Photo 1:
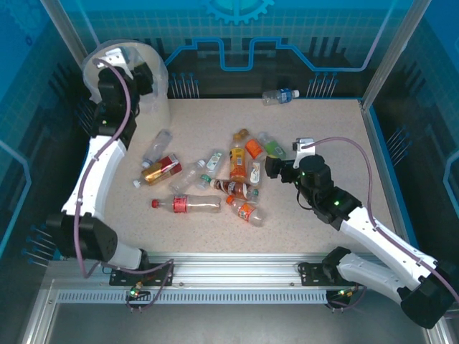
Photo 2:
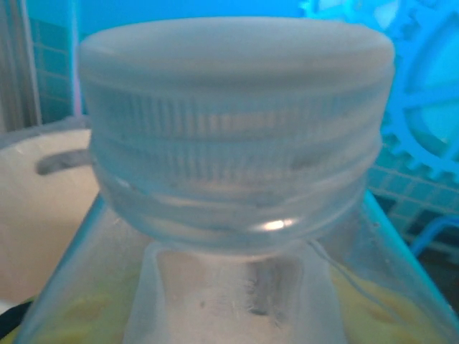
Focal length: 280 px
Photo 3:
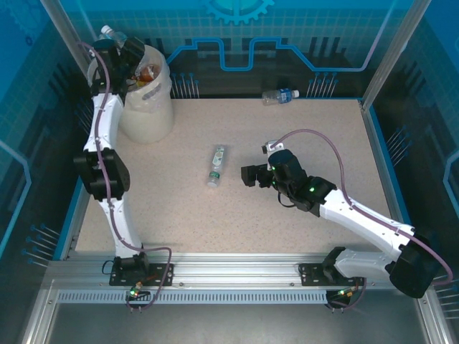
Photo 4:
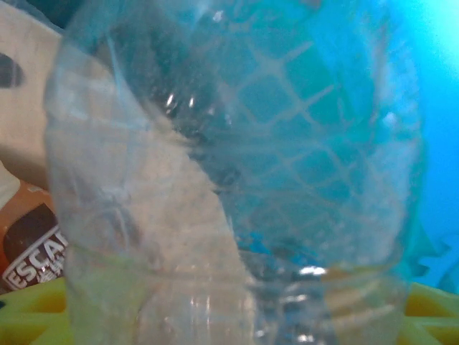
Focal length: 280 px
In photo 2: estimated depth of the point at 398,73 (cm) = 34.0
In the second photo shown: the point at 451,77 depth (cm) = 33.5
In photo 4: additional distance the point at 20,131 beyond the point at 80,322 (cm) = 11.7
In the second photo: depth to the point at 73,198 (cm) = 37.0
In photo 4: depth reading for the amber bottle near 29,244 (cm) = 15.0
